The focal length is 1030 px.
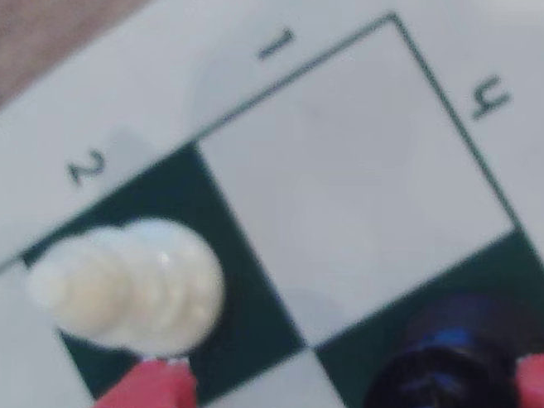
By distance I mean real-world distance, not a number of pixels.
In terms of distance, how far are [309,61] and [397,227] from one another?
3.0 cm

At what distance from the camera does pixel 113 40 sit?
171 millimetres

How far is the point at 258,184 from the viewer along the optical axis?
0.533 feet

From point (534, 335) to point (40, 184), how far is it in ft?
0.283

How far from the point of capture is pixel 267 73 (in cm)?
16.4

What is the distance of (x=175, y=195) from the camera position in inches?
6.53

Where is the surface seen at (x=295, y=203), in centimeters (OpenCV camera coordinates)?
(0.4, 0.0, 16.1)

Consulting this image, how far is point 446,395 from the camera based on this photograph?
10.6cm

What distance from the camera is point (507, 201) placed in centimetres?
15.3

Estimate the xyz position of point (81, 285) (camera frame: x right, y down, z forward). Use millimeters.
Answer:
(-25, 10, 128)

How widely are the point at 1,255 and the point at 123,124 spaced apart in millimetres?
32

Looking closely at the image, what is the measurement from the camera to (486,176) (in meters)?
0.154

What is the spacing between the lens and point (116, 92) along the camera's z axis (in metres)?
0.170

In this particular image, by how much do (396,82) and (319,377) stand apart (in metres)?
0.048

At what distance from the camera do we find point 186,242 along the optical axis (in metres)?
0.159

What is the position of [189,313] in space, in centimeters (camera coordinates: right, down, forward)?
(-1.3, 1.7, 15.6)

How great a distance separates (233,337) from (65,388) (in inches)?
1.26
